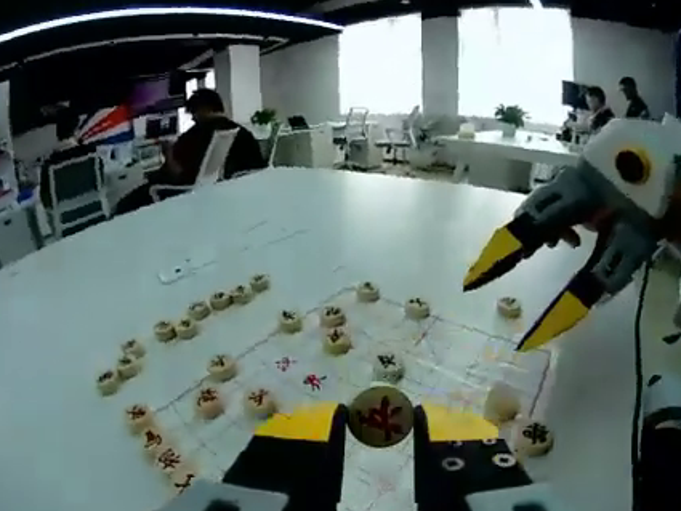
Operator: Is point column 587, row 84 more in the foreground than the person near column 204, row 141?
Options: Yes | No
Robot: No
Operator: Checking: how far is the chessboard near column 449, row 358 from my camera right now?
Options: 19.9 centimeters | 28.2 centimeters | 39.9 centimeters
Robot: 28.2 centimeters
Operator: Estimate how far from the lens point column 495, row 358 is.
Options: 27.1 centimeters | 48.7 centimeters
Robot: 27.1 centimeters
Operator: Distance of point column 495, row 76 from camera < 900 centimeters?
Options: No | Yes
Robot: Yes
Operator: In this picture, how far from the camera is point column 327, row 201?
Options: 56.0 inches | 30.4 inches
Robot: 30.4 inches
